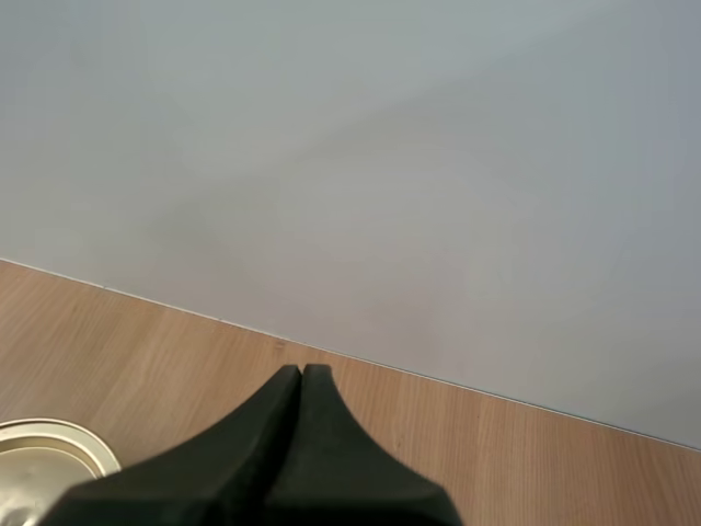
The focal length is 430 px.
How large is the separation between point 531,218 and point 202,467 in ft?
0.787

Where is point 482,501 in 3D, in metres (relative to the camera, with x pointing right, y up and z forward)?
(0.113, -0.205, 0.370)

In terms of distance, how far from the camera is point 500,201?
9.82 inches

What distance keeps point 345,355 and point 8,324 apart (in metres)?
0.354

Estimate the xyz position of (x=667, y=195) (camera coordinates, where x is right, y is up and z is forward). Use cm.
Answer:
(16.4, 3.8, 21.9)

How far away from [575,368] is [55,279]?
0.550 m

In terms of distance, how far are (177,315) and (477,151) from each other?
369 millimetres

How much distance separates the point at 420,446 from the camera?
39.5 centimetres

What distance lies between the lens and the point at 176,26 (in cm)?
21.5

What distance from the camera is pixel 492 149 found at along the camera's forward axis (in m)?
0.225

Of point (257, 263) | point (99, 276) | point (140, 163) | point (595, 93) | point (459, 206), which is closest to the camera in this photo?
point (595, 93)

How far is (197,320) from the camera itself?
0.463m

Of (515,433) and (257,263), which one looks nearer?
(257,263)

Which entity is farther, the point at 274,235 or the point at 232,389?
the point at 232,389

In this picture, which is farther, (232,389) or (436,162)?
(232,389)

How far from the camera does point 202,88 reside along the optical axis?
0.790 ft

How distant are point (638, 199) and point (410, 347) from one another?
23.4 centimetres

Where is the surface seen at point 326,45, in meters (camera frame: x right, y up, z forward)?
(-0.013, 0.107, 0.204)

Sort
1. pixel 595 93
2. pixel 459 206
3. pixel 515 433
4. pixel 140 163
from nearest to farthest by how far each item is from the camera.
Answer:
pixel 595 93, pixel 459 206, pixel 140 163, pixel 515 433

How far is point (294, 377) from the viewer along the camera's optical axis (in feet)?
0.360

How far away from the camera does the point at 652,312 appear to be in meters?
0.289

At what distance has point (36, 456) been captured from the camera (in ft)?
0.998

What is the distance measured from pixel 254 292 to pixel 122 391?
162 millimetres
